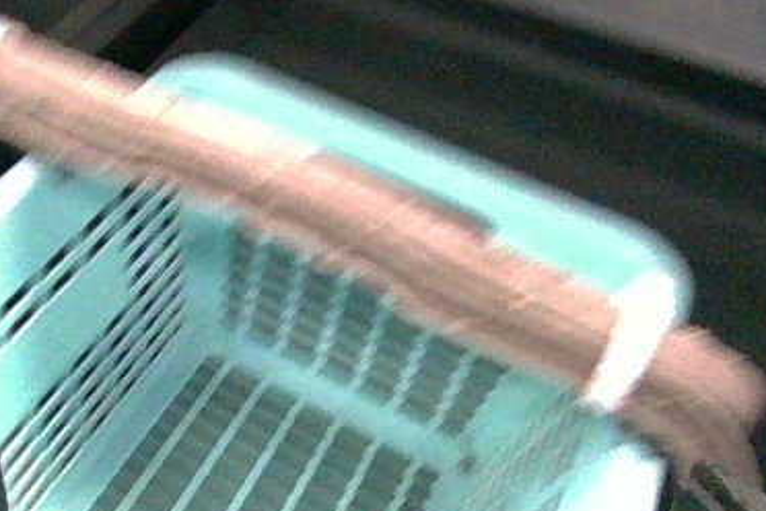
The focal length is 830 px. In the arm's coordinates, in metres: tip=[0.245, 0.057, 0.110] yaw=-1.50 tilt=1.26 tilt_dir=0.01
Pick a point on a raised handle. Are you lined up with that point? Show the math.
Raised handle: at (324, 215)
Where the gripper would land if lowered vertically: below the picture
Error right in the picture ≈ 0.018 m
Error up in the picture ≈ 0.115 m
Picture right, in the arm's axes = (cos(yaw), sin(yaw)) = (cos(-1.50), sin(-1.50)) = (0.071, -0.997)
Picture up, in the arm's axes = (-sin(yaw), cos(yaw)) = (0.997, 0.071)
Move = error right × picture right + error up × picture up = 0.018 × (0.071, -0.997) + 0.115 × (0.997, 0.071) = (0.116, -0.010) m
Goal = tip + move = (0.245, 0.057) + (0.116, -0.010) = (0.361, 0.047) m
Length of the move = √(0.116² + (-0.010)²) = 0.116 m
Lined up (within 0.02 m)? 0.116 ≥ 0.02, so no
